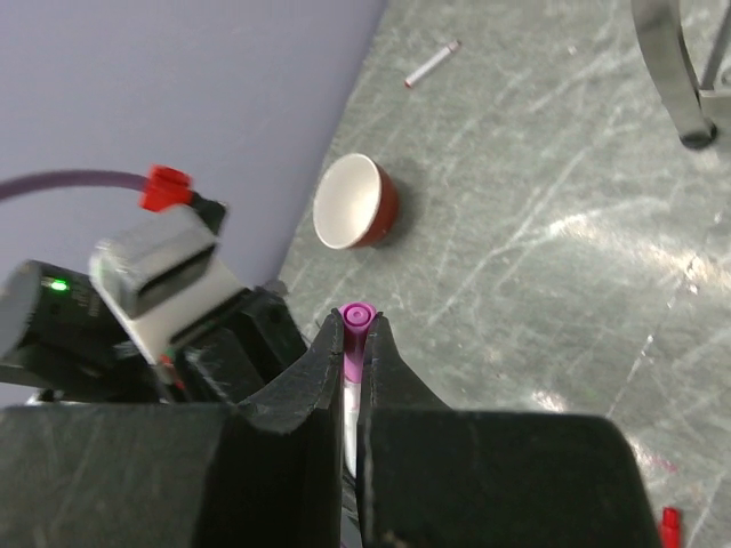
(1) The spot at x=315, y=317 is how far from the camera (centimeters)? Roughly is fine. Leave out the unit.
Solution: 64
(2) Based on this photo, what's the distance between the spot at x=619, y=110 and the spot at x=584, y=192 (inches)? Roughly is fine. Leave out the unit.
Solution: 3
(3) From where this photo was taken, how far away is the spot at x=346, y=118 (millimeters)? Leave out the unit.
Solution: 672
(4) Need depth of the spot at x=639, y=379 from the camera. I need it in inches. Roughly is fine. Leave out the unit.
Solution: 14
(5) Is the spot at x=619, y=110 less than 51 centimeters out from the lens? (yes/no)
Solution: Yes.
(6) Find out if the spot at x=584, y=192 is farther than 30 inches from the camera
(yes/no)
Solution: No.
